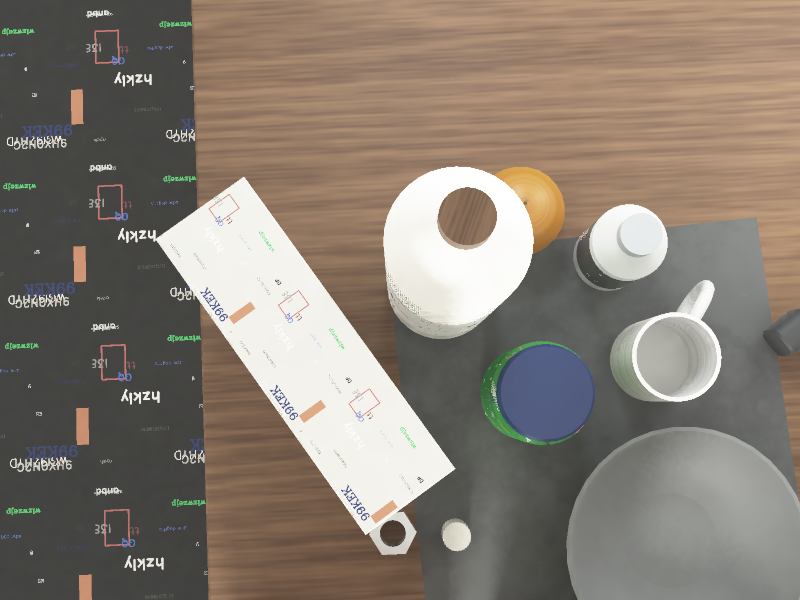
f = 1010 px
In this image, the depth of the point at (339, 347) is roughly 54 centimetres.
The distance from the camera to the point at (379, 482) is 53 centimetres.
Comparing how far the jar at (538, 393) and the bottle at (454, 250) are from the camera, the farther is the jar.
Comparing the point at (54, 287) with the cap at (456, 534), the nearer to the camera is the cap at (456, 534).
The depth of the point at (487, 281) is 56 centimetres.
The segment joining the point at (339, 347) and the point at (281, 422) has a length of 29 centimetres.
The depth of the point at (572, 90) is 84 centimetres.
